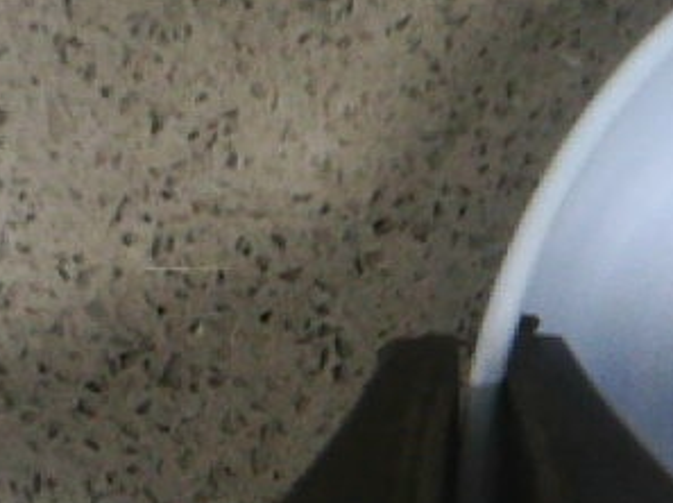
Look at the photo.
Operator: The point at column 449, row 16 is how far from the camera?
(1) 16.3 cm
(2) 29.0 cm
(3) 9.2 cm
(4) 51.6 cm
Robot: (1)
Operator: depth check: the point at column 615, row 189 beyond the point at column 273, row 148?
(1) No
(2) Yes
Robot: (1)
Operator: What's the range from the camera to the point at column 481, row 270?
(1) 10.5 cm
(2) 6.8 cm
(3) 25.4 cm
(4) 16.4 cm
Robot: (4)
